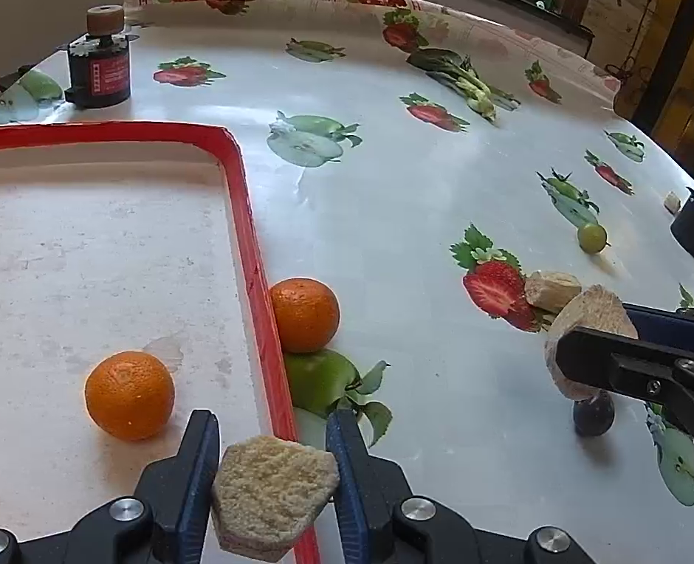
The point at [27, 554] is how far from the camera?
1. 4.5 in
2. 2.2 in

2

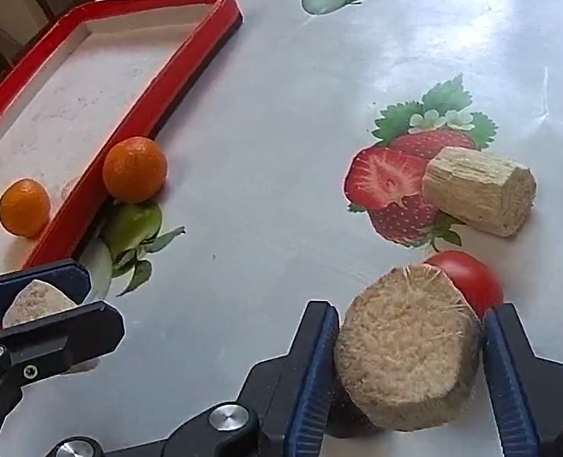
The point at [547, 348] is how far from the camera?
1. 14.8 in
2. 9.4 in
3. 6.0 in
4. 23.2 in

3

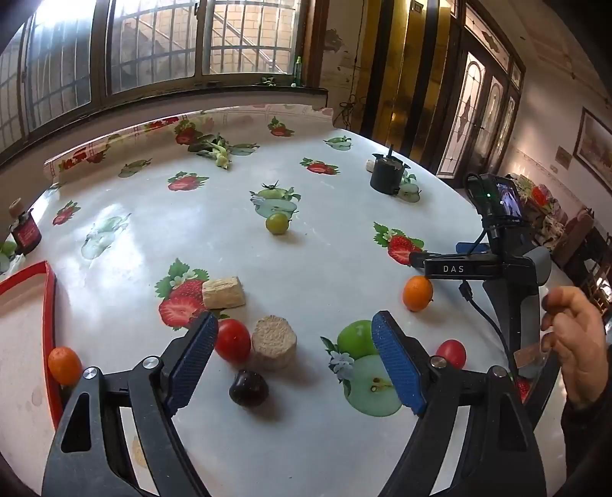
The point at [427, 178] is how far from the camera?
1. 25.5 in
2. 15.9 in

2

